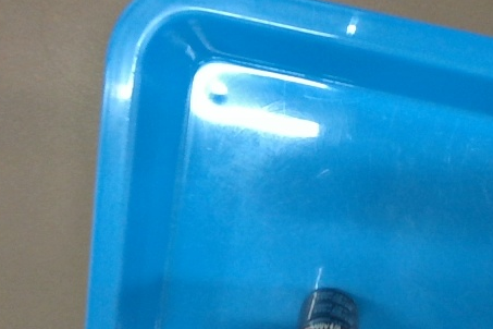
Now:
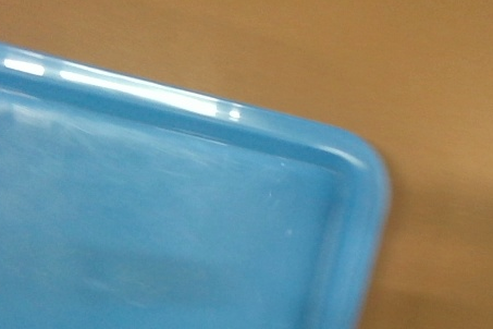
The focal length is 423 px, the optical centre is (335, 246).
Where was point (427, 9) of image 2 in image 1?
out of view
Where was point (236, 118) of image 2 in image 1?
out of view
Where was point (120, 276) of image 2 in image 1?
[473, 323]
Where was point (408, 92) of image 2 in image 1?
out of view
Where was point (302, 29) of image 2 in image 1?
out of view
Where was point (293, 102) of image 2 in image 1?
out of view
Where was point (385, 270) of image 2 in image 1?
out of view
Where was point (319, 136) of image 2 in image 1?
out of view
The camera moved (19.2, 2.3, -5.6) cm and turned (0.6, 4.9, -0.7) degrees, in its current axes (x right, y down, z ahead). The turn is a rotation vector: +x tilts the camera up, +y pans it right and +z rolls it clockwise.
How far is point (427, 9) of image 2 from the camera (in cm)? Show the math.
Same point in image 1: out of view, so can't triangulate
Depth ≈ 25.1 cm
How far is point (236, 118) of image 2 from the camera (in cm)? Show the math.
Same point in image 1: out of view, so can't triangulate
Depth ≈ 23.3 cm
